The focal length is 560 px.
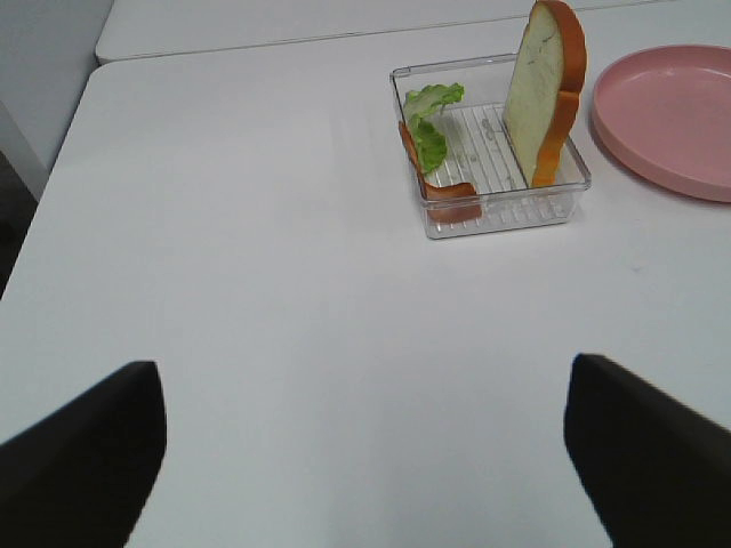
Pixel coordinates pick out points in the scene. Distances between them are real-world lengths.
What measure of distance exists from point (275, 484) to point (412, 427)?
9.2 centimetres

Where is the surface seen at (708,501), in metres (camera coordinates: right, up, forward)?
(0.047, -0.034, 0.076)

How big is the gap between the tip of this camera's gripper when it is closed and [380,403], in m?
0.27

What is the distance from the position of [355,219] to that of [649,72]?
34.9cm

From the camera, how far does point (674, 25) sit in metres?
0.66

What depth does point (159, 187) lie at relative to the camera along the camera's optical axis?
531 millimetres

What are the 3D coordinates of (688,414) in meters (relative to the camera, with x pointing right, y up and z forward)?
(0.053, -0.027, 0.092)

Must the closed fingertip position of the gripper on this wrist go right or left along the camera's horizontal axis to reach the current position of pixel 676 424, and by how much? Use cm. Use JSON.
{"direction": "right", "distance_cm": 4.9}

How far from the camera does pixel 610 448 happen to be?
10.3 centimetres

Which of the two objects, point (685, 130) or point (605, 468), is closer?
point (605, 468)

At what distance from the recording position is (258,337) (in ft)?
1.37

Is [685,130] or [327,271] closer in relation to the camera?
[327,271]

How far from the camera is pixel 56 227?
19.87 inches

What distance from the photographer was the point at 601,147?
0.53 metres

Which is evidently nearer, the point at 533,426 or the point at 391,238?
the point at 533,426

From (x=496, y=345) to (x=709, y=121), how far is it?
329mm

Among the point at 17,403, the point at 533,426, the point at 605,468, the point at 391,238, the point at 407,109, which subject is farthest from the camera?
the point at 407,109

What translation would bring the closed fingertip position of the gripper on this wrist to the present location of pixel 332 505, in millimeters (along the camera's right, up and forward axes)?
(-18, -121, 218)

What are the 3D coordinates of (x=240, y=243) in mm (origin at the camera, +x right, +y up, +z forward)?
(-105, 5, 480)

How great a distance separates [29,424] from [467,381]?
0.978 ft

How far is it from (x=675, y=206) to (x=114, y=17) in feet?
2.31

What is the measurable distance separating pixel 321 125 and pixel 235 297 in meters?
0.22

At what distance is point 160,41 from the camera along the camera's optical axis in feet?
2.31

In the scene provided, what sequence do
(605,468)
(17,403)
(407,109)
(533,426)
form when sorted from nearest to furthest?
(605,468), (533,426), (17,403), (407,109)

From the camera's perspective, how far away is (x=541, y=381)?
1.256ft

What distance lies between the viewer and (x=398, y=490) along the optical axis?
1.123 feet

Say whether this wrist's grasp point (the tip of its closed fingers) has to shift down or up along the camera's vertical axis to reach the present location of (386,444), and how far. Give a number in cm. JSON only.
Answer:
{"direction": "down", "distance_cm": 9.3}
